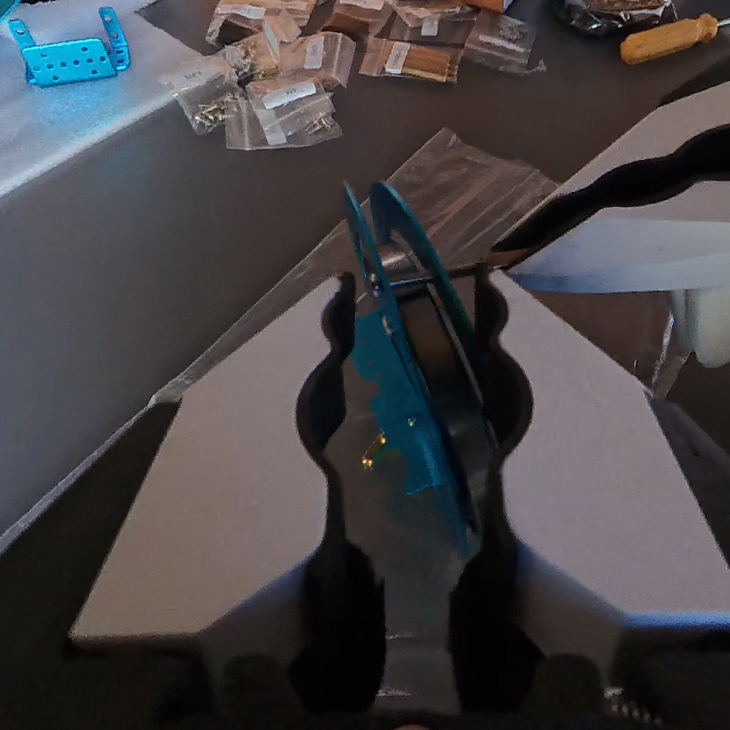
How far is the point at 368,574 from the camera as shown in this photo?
0.734 ft

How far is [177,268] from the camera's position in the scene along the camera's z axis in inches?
11.89

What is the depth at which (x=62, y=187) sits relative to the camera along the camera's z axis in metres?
0.34

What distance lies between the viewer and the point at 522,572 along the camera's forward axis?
7.0 centimetres

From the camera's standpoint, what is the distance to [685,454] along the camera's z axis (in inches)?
3.21

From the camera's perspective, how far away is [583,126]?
0.34m

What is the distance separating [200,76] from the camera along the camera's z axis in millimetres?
363

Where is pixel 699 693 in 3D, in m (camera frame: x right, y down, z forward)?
(0.032, 0.031, 0.057)

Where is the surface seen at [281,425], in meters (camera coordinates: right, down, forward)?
(-0.011, 0.008, 0.091)

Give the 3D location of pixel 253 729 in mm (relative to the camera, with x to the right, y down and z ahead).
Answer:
(-9, 30, 55)

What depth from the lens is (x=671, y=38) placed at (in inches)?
14.29

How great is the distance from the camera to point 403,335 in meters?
0.15
